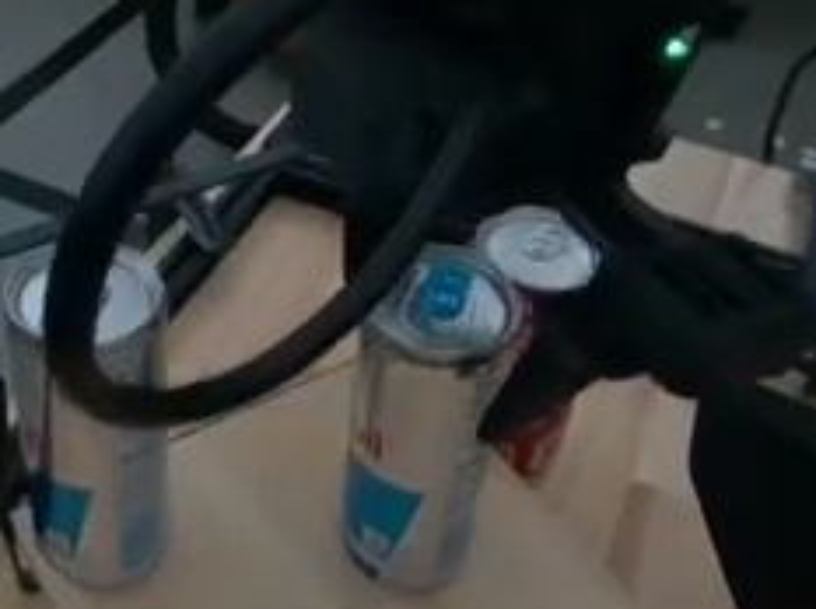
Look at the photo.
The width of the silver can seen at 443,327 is 42 mm.
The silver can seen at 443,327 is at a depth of 364 mm.
